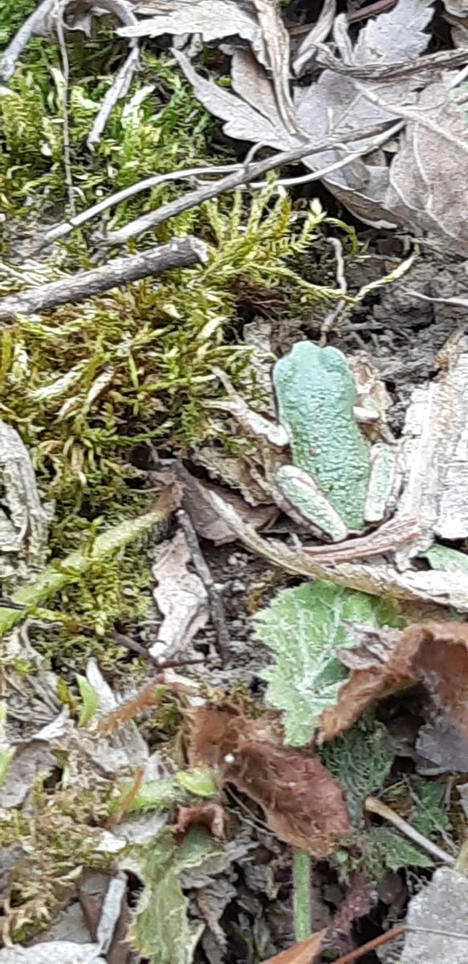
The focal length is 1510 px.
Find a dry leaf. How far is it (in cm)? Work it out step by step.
Location: (270, 776)
Edges: (196, 710), (340, 835)
Size in the image = √((340 − 196)² + (835 − 710)²) = 191 px
Physical size ≈ 2.9 cm
Depth = focal length × physical size / size in the image = 1510 × 2.9 / 191 = 22.9 cm
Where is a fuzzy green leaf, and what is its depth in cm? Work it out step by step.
Location: (312, 649)
Edges: (285, 741), (335, 587)
Size in the image = √((335 − 285)² + (741 − 587)²) = 162 px
Physical size ≈ 2.6 cm
Depth = focal length × physical size / size in the image = 1510 × 2.6 / 162 = 24.2 cm
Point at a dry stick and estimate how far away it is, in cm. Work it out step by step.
Location: (197, 173)
Edges: (3, 266), (401, 124)
Size in the image = √((401 − 3)² + (266 − 124)²) = 423 px
Physical size ≈ 7.6 cm
Depth = focal length × physical size / size in the image = 1510 × 7.6 / 423 = 27.1 cm
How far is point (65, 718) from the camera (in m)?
0.240
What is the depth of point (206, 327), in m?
0.261
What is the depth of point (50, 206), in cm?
27.9
